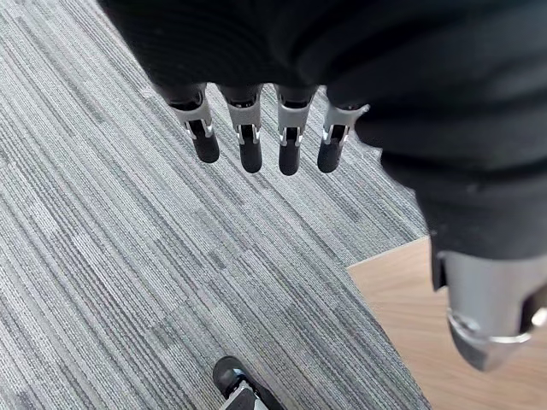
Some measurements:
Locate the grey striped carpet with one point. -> (x=129, y=257)
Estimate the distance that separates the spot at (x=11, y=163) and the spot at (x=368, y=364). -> about 85.2 centimeters
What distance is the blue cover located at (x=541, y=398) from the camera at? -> not found
